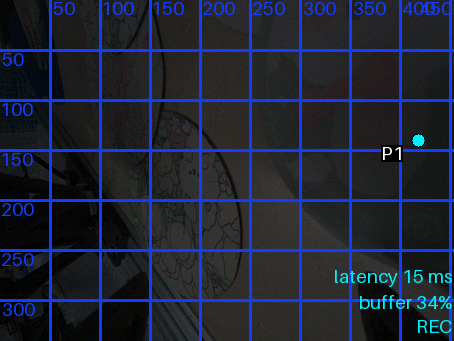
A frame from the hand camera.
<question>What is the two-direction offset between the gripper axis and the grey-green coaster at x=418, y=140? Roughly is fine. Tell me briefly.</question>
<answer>Go 3 in to the right and 2 in up.</answer>
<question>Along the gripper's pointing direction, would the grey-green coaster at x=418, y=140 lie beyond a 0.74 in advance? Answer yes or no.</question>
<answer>yes</answer>
